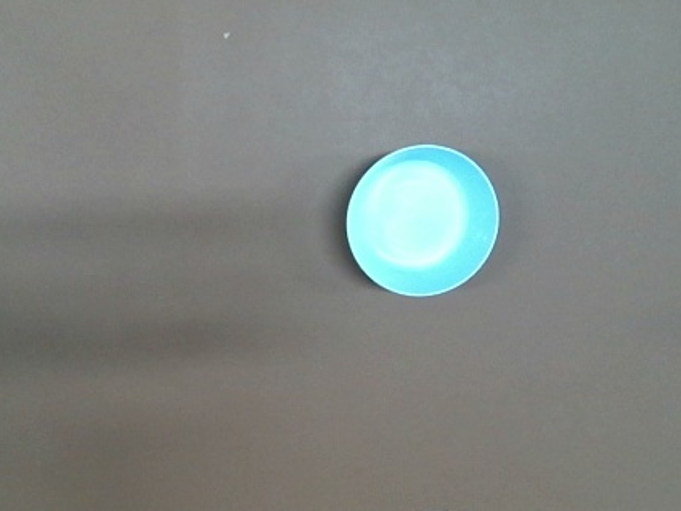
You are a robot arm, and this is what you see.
> Camera distance of the light blue bowl at pixel x=423, y=222 in centimeters?
Close to 53.7 centimetres.
> Please compute the straight-line distance between the light blue bowl at pixel x=423, y=222 and pixel x=55, y=312. In centimeters, please.
roughly 33.5 centimetres
> In the actual world, pixel x=286, y=16 is how far from pixel x=302, y=98 in centimeters?
That's roughly 6.4 centimetres.
> How far is pixel x=659, y=240 to pixel x=436, y=211 in centimeters?
~19.5 centimetres
> Give me the range from the camera to pixel x=436, y=211. In centimeters, please.
I'd estimate 53.5 centimetres.
